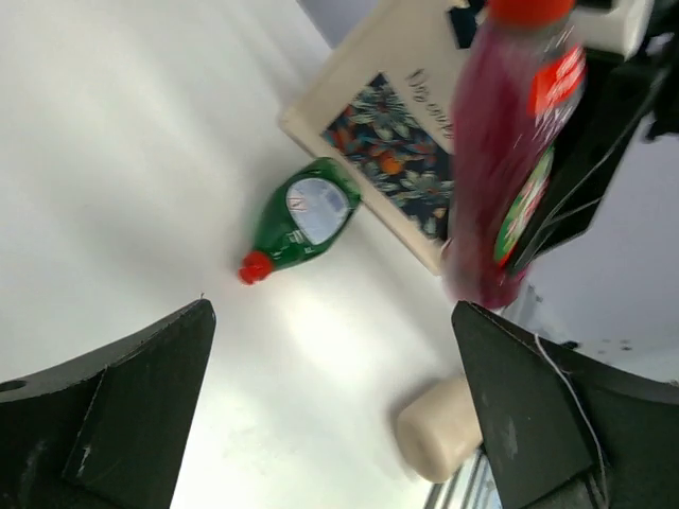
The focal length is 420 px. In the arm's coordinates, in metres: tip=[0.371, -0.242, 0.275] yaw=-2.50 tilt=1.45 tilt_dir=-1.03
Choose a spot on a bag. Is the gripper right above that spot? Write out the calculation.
Bag: at (373, 113)
Spot straight below the gripper: (130, 416)
Gap right in the picture ≈ 0.161 m
Gap up in the picture ≈ 0.359 m
Picture right, in the arm's axes = (cos(yaw), sin(yaw)) = (cos(-2.50), sin(-2.50)) = (-0.801, -0.598)
Picture up, in the arm's axes = (-sin(yaw), cos(yaw)) = (0.598, -0.801)
Move = gap right × picture right + gap up × picture up = 0.161 × (-0.801, -0.598) + 0.359 × (0.598, -0.801) = (0.086, -0.384) m
Target = tip + move = (0.371, -0.242) + (0.086, -0.384) = (0.457, -0.626) m
Distance to move = √(0.086² + (-0.384)²) = 0.394 m
Lined up (within 0.02 m)? 0.394 ≥ 0.02, so no
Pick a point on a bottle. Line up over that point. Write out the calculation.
Bottle: at (308, 212)
Spot straight below the gripper: (130, 416)
Gap right in the picture ≈ 0.120 m
Gap up in the picture ≈ 0.227 m
Picture right, in the arm's axes = (cos(yaw), sin(yaw)) = (cos(-2.50), sin(-2.50)) = (-0.801, -0.598)
Picture up, in the arm's axes = (-sin(yaw), cos(yaw)) = (0.598, -0.801)
Move = gap right × picture right + gap up × picture up = 0.120 × (-0.801, -0.598) + 0.227 × (0.598, -0.801) = (0.040, -0.254) m
Target = tip + move = (0.371, -0.242) + (0.040, -0.254) = (0.411, -0.496) m
Distance to move = √(0.040² + (-0.254)²) = 0.257 m
Lined up before the move (within 0.02 m)? 0.257 ≥ 0.02, so no
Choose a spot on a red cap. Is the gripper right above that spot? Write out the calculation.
Red cap: at (258, 265)
Spot straight below the gripper: (130, 416)
Gap right in the picture ≈ 0.073 m
Gap up in the picture ≈ 0.146 m
Picture right, in the arm's axes = (cos(yaw), sin(yaw)) = (cos(-2.50), sin(-2.50)) = (-0.801, -0.598)
Picture up, in the arm's axes = (-sin(yaw), cos(yaw)) = (0.598, -0.801)
Move = gap right × picture right + gap up × picture up = 0.073 × (-0.801, -0.598) + 0.146 × (0.598, -0.801) = (0.029, -0.161) m
Target = tip + move = (0.371, -0.242) + (0.029, -0.161) = (0.400, -0.403) m
Distance to move = √(0.029² + (-0.161)²) = 0.164 m
Lined up (within 0.02 m)? 0.164 ≥ 0.02, so no
